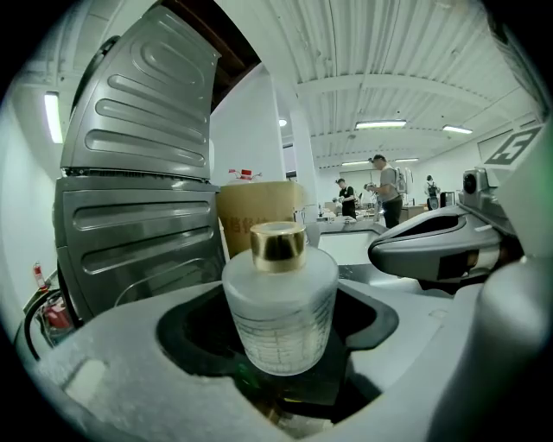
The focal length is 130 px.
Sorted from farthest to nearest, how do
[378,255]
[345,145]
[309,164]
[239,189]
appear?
[345,145] → [309,164] → [239,189] → [378,255]

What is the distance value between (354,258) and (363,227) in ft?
0.687

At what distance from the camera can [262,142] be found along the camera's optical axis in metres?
1.172

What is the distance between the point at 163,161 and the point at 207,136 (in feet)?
0.745

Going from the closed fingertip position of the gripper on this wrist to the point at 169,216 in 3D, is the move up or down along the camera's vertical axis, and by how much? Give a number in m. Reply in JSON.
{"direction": "up", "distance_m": 0.060}

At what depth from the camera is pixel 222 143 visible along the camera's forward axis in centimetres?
130.2

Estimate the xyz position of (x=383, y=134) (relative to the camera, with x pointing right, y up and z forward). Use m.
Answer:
(3.076, 2.465, 2.771)

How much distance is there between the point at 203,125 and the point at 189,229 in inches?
15.93

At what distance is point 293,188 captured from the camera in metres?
0.609

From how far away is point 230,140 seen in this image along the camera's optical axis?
1268 millimetres

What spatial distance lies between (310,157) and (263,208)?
5.274 feet

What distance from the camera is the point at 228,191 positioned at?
27.80 inches

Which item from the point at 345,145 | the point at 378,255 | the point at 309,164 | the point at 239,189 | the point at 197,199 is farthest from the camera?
the point at 345,145

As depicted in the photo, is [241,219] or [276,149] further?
[276,149]

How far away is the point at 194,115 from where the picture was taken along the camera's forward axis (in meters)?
0.364

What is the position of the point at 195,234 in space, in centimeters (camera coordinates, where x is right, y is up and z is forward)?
(-27.9, -5.4, 40.0)

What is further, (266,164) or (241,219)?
(266,164)

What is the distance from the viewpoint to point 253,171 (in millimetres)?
1233

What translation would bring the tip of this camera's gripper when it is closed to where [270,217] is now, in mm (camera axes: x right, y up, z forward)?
(-46, 61, 541)

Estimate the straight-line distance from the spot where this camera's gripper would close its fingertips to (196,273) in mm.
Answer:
418

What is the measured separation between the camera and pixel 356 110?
197.3cm

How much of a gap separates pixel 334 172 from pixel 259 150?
4861 millimetres

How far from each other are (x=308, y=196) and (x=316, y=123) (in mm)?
2060

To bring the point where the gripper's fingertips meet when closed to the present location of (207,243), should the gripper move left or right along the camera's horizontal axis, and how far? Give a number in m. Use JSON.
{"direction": "left", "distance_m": 0.267}

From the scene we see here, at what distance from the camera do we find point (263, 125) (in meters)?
1.148

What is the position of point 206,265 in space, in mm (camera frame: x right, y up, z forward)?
(-261, -174, 432)

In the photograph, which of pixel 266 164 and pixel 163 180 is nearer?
pixel 163 180
